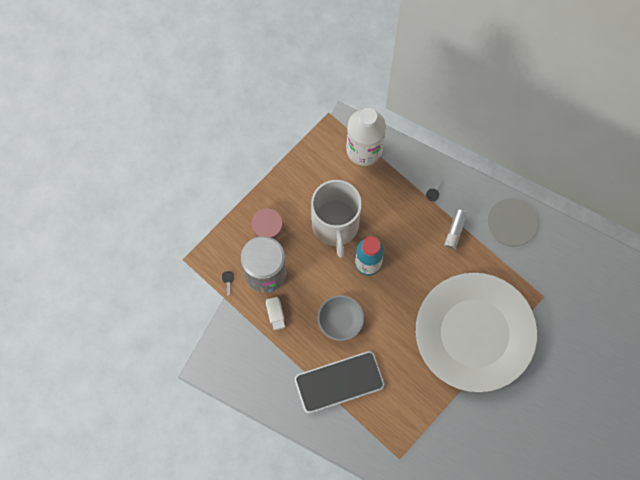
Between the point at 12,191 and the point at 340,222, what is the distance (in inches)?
41.54

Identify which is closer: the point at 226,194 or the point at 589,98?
the point at 589,98

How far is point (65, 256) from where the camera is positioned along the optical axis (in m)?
2.678

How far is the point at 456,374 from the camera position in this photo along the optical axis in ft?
6.353

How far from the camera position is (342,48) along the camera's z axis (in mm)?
2831

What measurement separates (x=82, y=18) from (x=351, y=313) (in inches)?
51.14

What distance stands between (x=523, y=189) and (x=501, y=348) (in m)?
0.848

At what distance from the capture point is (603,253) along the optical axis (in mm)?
2011

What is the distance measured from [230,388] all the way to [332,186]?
0.392 meters

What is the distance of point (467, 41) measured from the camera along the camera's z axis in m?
2.269

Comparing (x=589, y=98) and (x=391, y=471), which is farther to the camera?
(x=589, y=98)

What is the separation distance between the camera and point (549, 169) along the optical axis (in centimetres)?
262.0

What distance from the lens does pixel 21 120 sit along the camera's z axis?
2.776 metres

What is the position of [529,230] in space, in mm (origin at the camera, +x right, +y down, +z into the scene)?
(376, -17, 2019)

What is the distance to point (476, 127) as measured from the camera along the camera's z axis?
261.6cm

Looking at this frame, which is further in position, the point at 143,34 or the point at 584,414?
the point at 143,34

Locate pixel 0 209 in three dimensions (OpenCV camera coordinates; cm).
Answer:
(-77.1, -7.4, 271.2)
